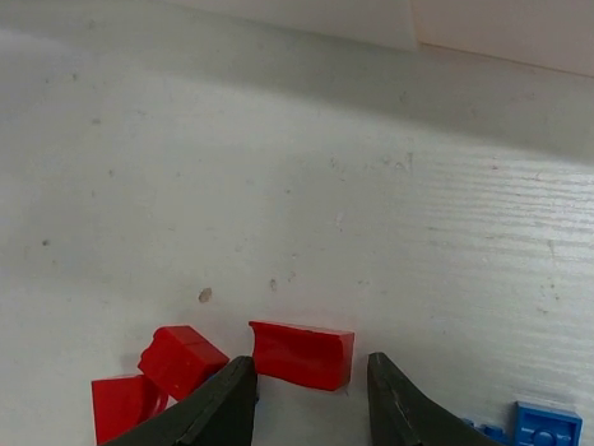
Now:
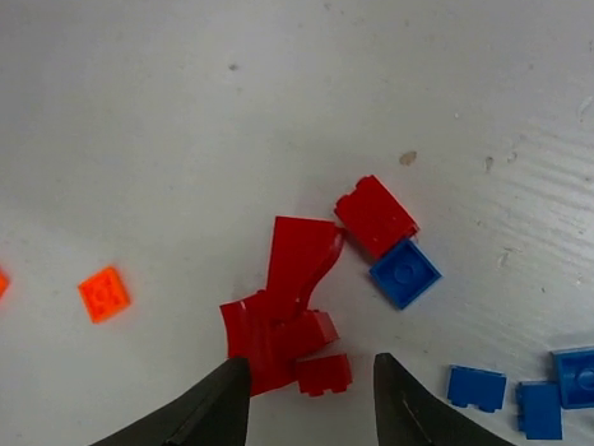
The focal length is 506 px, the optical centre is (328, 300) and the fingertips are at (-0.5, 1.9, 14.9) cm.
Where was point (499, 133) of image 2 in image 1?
[275, 256]
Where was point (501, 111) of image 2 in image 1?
[272, 236]
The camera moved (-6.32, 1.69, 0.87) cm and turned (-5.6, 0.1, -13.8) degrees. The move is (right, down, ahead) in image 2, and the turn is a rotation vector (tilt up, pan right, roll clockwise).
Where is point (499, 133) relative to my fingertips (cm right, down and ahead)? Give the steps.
Match in image 1: (275, 256)
Lens distortion: small
With the camera's turn undone = (275, 256) rotated by (5.6, -0.1, 13.8) degrees = (292, 194)
Shift in x = 292 - 499 = -207 px
Pixels from centre = 292 - 328 = -36 px
Depth = (focal length × move right - pixels from centre × move ahead) / shift = (506 × (-6.32) - (-36) × 0.87) / (-207) = (-3197.92 - (-31.32)) / (-207) = -3166.6 / (-207) = 15.3 cm
Right of the camera = (x - centre x) × depth / focal length = (499 - 328) × 15.3 / 506 = 5.2 cm
Down from the camera = (y - centre y) × depth / focal length = (133 - 300) × 15.3 / 506 = -5.0 cm
From the fingertips = (right, down, depth) - fingertips = (5.2, -5.0, 15.3) - (-0.5, 1.9, 14.9) = (5.7, -6.9, 0.4) cm
Between the fingers? no
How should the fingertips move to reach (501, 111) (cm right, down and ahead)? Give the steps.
Match in image 1: (272, 236)
Lens distortion: small
With the camera's turn undone = (272, 236) rotated by (5.6, -0.1, 13.8) degrees = (293, 173)
Shift in x = 293 - 501 = -208 px
Pixels from centre = 293 - 328 = -35 px
Depth = (focal length × move right - pixels from centre × move ahead) / shift = (506 × (-6.32) - (-35) × 0.87) / (-208) = (-3197.92 - (-30.45)) / (-208) = -3167.47 / (-208) = 15.2 cm
Right of the camera = (x - centre x) × depth / focal length = (501 - 328) × 15.2 / 506 = 5.2 cm
Down from the camera = (y - centre y) × depth / focal length = (111 - 300) × 15.2 / 506 = -5.7 cm
From the fingertips = (right, down, depth) - fingertips = (5.2, -5.7, 15.2) - (-0.5, 1.9, 14.9) = (5.7, -7.6, 0.3) cm
Between the fingers? no
